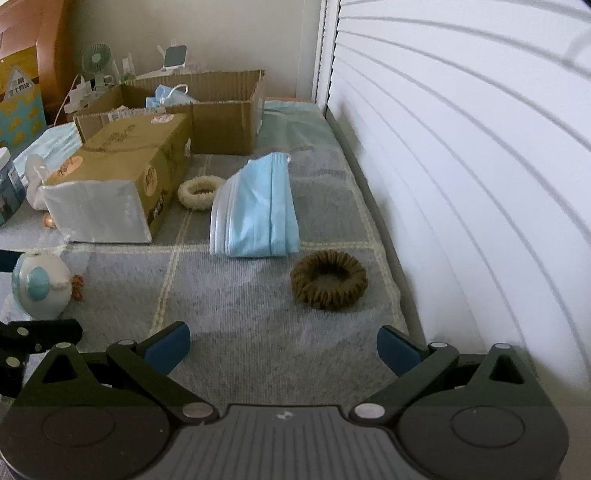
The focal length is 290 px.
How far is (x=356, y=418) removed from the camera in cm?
5.3

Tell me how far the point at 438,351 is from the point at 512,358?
0.090 feet

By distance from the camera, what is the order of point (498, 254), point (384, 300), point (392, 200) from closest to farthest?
point (498, 254), point (384, 300), point (392, 200)

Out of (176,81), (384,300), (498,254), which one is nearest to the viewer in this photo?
(498,254)

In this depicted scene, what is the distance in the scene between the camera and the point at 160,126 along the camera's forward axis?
230 millimetres

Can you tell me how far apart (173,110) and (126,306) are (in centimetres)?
20.6

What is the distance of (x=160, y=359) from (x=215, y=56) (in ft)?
3.411

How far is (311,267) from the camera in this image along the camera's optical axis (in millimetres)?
181

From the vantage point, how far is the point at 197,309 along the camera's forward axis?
16.7cm

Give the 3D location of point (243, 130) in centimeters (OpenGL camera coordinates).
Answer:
(-5.4, 11.5, -28.9)

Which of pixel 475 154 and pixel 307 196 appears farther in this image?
pixel 307 196

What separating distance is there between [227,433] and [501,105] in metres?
0.162

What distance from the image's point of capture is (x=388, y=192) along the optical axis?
25.1 cm

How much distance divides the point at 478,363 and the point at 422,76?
0.626ft

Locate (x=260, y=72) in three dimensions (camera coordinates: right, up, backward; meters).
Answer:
(-0.045, 0.231, -0.353)

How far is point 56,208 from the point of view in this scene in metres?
0.174

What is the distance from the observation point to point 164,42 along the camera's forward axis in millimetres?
771

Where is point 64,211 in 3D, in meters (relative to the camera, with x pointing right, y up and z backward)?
(-0.180, 0.026, -0.176)

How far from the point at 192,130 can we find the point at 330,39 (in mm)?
344

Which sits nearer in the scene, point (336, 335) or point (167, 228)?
point (336, 335)

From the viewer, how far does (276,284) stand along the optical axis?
0.184 meters

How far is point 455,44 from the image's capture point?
0.420 feet

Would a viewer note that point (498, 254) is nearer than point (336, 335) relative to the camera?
Yes
